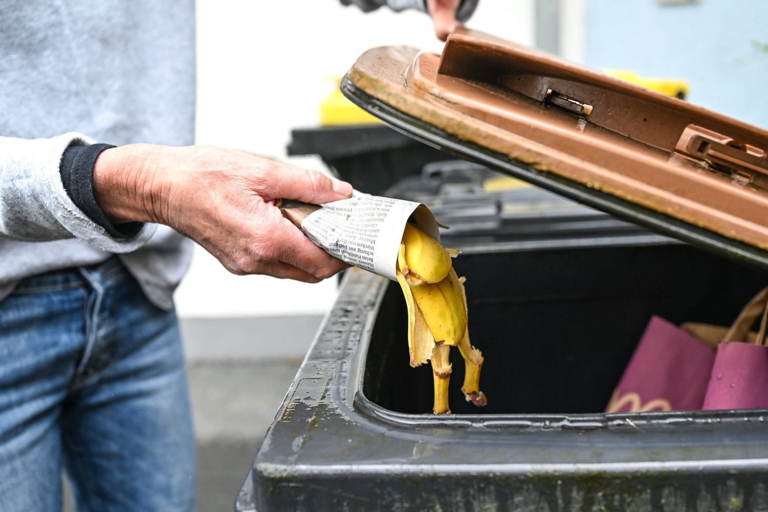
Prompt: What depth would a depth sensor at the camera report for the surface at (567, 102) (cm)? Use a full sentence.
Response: The distance between the camera and the surface at (567, 102) comes out to 83.5 cm.

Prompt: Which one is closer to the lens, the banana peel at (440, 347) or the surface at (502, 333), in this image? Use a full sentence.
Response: Of the banana peel at (440, 347) and the surface at (502, 333), the lower depth value goes to the banana peel at (440, 347).

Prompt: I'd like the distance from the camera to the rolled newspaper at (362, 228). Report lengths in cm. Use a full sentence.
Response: Along the camera's viewing axis, the rolled newspaper at (362, 228) is 79.2 cm out.

